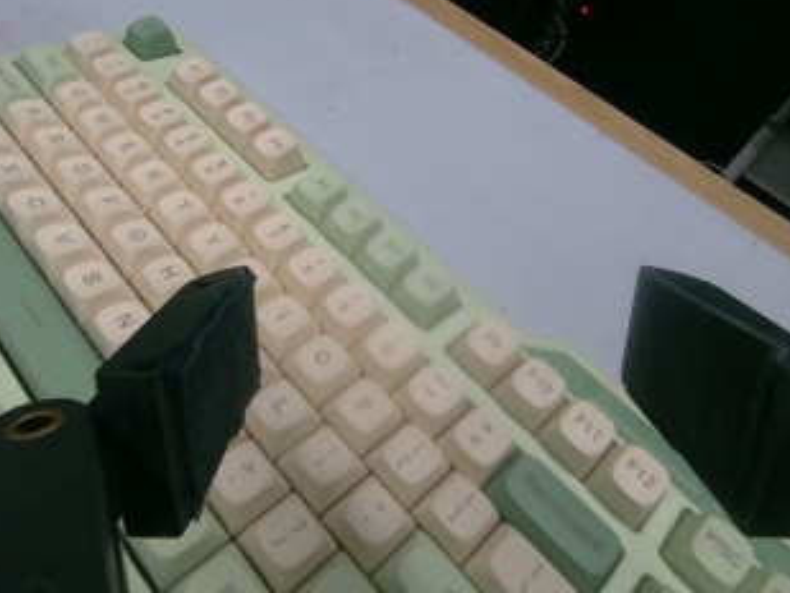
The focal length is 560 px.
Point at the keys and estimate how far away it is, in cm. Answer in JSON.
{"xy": [320, 364], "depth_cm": 16.3}
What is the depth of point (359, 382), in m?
0.161
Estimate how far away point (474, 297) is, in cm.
19.9
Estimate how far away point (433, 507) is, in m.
0.144
